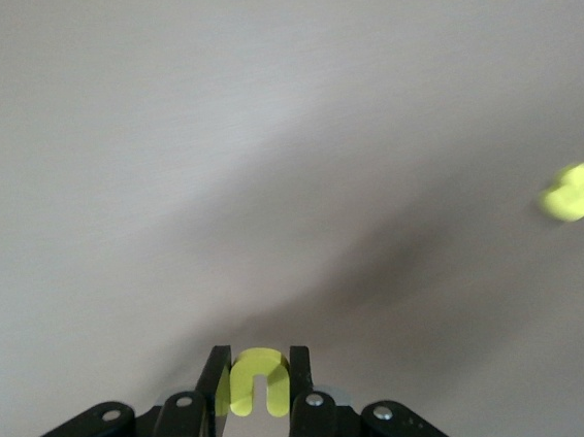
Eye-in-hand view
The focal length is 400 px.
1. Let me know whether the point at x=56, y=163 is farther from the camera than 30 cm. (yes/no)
No.
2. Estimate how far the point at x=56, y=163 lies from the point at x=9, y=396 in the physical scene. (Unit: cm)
12.3 cm.
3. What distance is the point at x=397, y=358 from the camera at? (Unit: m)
0.199 m.
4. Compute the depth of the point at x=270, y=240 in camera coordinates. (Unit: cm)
19.1 cm.
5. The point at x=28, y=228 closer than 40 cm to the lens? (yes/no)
Yes.
